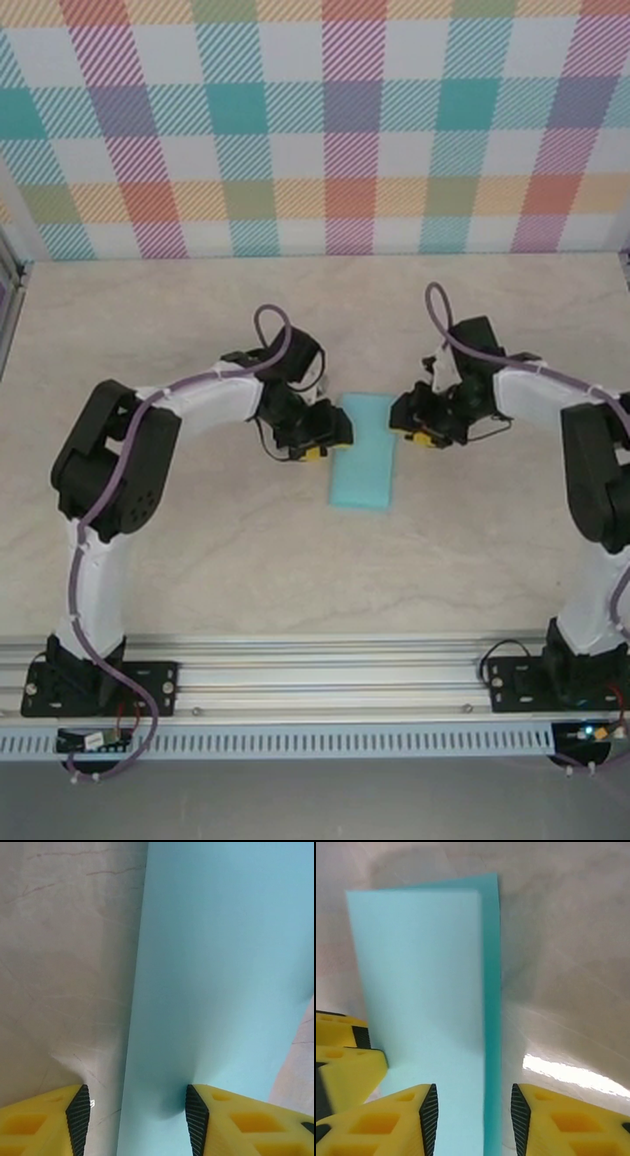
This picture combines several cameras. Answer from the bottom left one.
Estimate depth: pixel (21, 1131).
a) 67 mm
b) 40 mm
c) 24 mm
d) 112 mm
a)
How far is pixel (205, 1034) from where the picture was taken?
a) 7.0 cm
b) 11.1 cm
b)
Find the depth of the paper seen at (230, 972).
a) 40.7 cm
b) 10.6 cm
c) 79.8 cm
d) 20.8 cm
b)
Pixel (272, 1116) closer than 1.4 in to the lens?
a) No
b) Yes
a)
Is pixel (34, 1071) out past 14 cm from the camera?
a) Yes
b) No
b)
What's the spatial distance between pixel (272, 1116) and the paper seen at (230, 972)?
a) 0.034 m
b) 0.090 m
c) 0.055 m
c)
